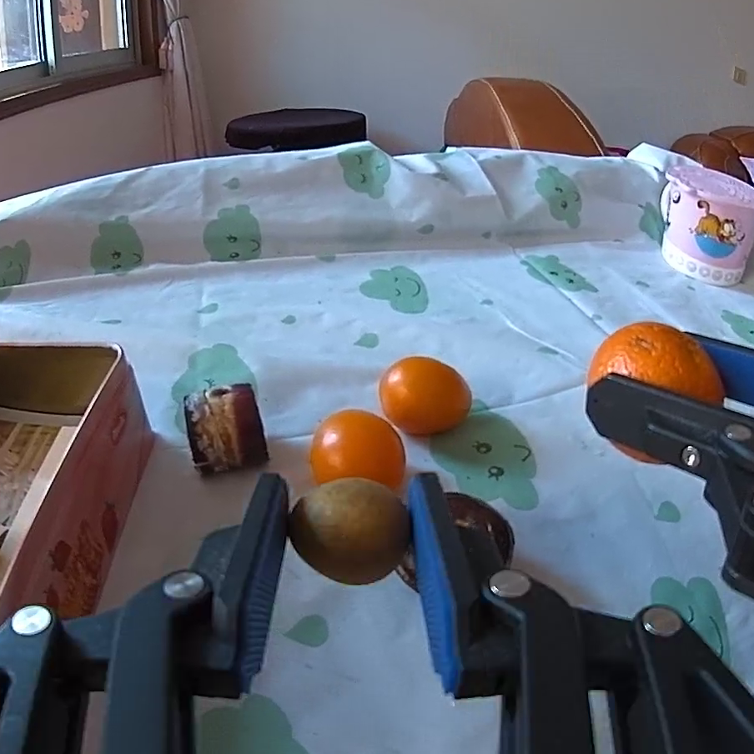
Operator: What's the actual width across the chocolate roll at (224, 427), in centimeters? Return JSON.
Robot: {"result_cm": 2.9}
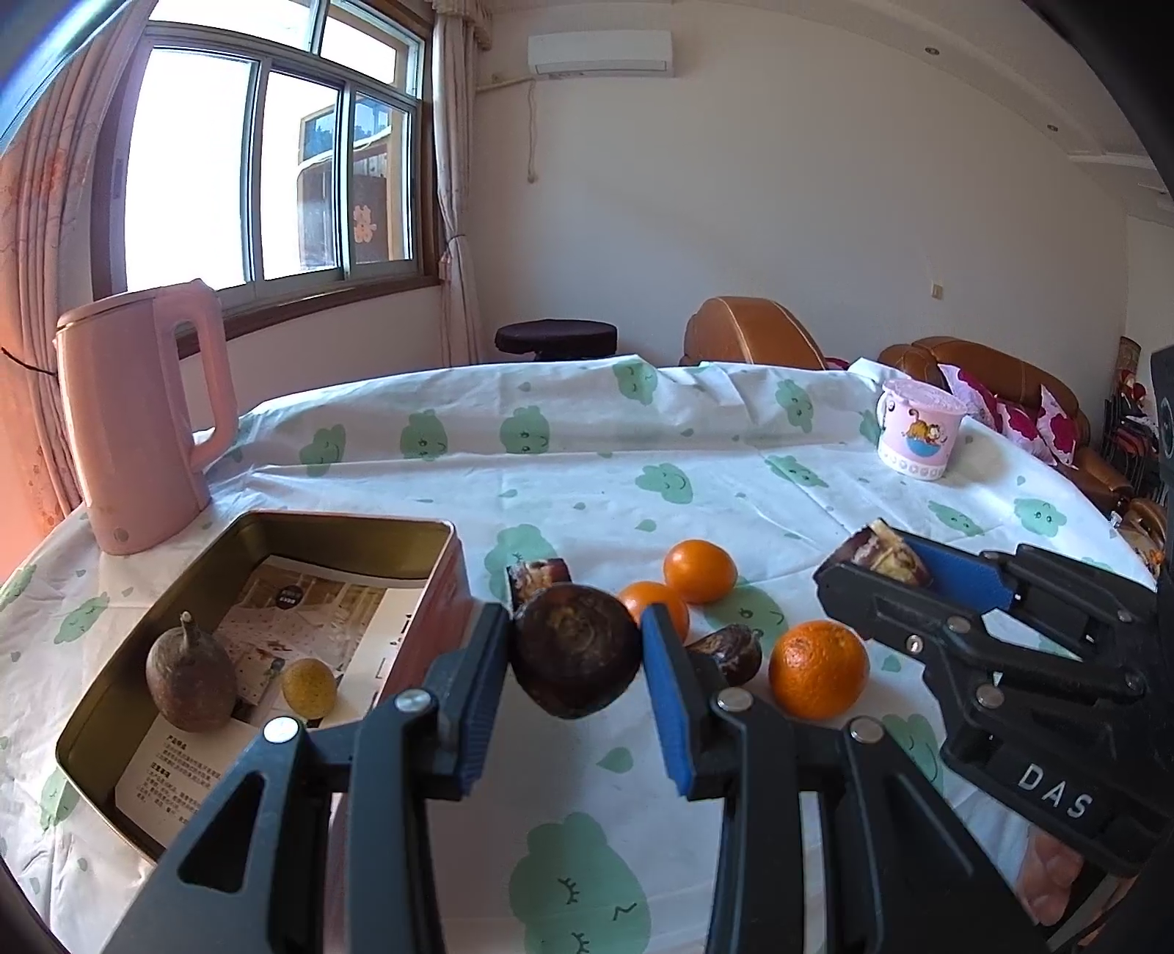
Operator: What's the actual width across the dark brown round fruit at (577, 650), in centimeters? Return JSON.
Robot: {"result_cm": 3.4}
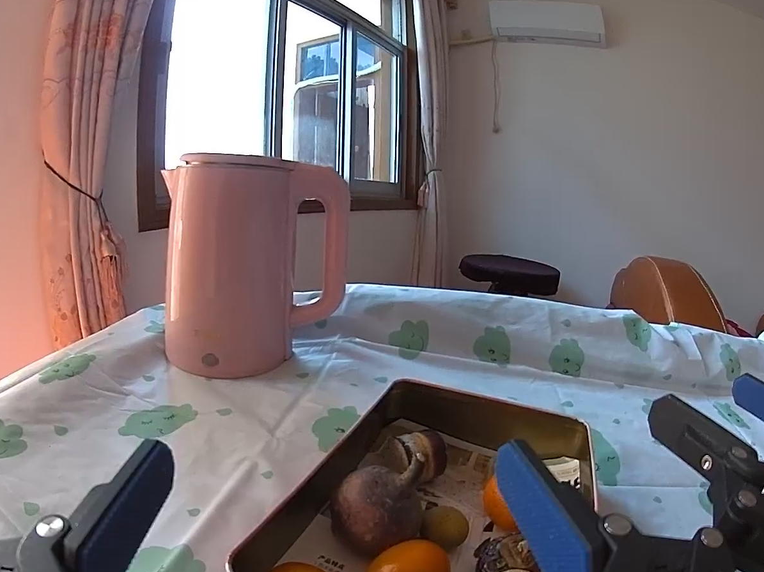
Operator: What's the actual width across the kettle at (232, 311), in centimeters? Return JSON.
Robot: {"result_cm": 18.0}
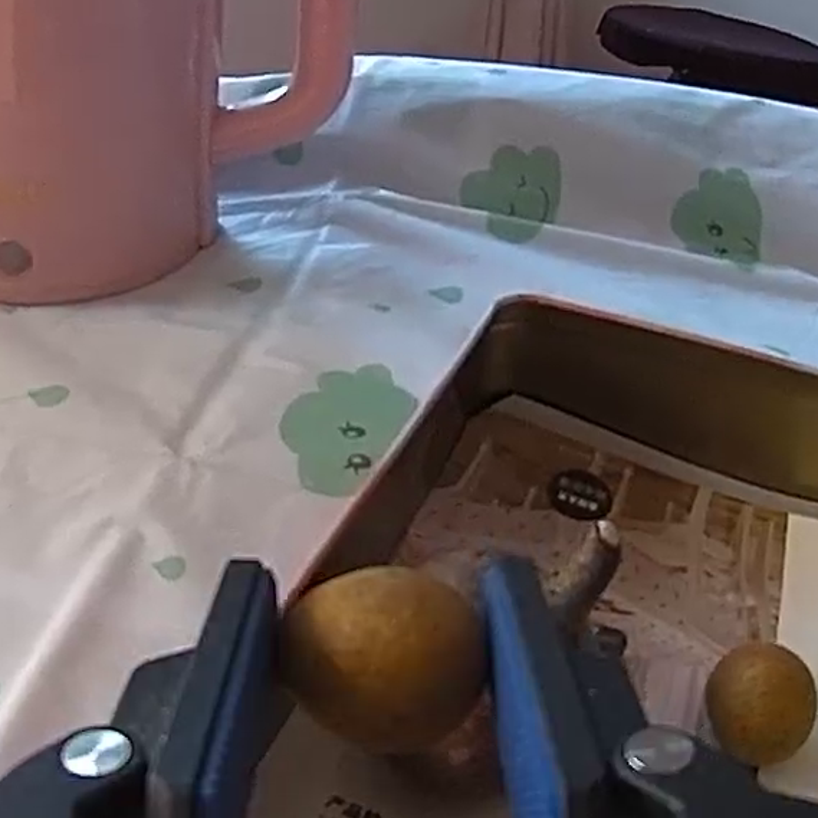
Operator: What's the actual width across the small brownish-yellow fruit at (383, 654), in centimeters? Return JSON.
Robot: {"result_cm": 2.7}
